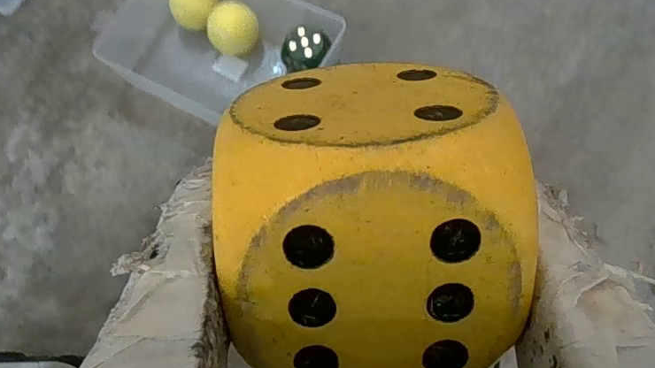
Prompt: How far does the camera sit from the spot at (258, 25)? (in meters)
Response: 0.746 meters

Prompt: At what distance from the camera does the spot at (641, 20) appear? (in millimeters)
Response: 765 millimeters

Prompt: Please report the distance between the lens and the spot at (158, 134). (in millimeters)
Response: 749 millimeters

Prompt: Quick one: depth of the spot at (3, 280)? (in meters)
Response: 0.700 meters

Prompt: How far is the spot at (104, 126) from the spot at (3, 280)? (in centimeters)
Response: 23.4 centimeters

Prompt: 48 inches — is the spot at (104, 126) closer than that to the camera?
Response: yes

